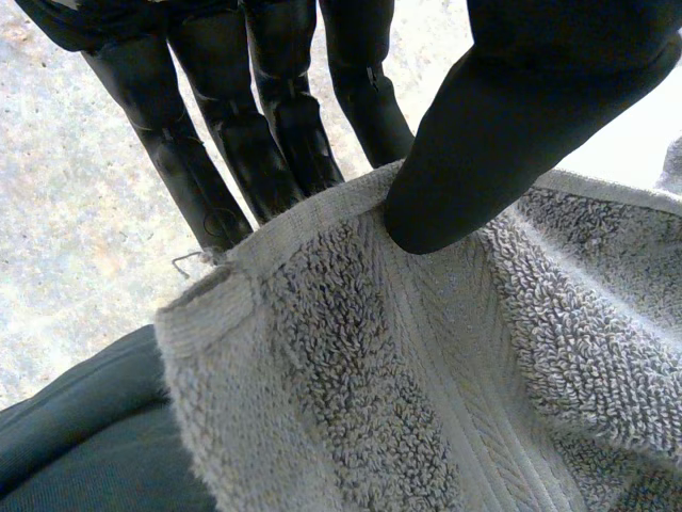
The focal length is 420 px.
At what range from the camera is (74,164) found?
1.632 ft

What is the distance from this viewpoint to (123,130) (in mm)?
512

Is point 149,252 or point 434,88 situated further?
point 434,88

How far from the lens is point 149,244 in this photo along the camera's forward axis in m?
0.546

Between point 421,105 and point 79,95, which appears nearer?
point 79,95

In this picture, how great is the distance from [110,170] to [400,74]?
17.19 inches

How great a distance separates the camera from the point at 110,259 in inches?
20.87

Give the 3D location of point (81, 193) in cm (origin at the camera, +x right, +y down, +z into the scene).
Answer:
(-31.7, -8.0, 50.5)

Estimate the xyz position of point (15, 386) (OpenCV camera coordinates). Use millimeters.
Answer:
(-403, 157, 512)

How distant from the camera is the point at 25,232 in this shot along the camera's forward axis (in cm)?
48.9

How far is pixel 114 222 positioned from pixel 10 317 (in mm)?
163

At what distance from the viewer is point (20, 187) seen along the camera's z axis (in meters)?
0.480

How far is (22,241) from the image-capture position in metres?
0.490

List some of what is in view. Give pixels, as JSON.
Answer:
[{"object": "dark cloth", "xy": [75, 428]}]

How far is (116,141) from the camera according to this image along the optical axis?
1.676 feet

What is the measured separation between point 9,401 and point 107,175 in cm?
30.4

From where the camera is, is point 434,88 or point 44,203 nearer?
point 44,203

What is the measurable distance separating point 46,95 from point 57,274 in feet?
0.689
